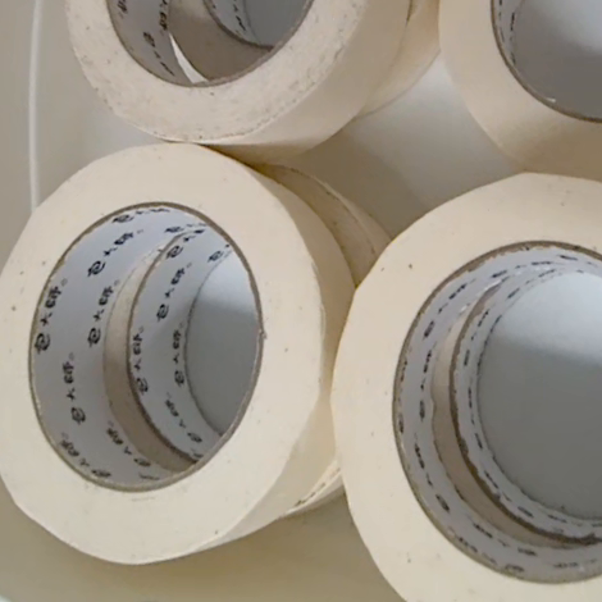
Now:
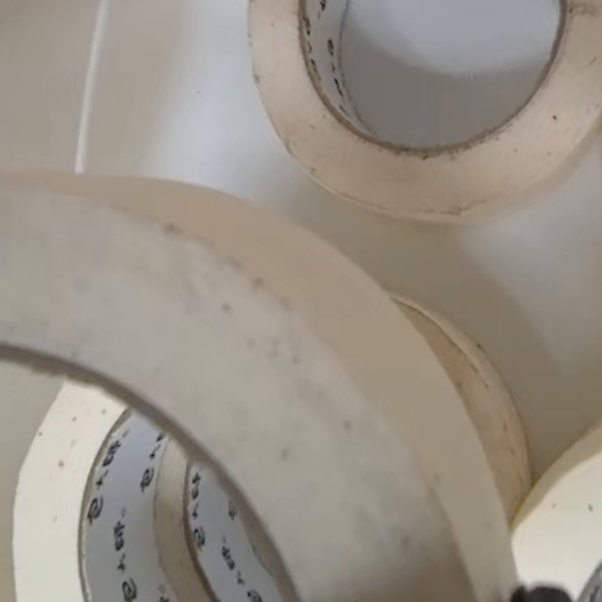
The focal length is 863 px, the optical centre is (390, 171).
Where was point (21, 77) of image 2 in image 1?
out of view
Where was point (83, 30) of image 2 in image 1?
out of view
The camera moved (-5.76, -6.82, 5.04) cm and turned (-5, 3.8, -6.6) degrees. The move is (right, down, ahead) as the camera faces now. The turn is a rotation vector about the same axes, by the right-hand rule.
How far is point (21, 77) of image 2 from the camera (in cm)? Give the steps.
Same point in image 1: out of view, so can't triangulate
Depth ≈ 24.8 cm
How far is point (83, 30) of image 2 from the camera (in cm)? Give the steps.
Same point in image 1: out of view, so can't triangulate
Depth ≈ 26.6 cm
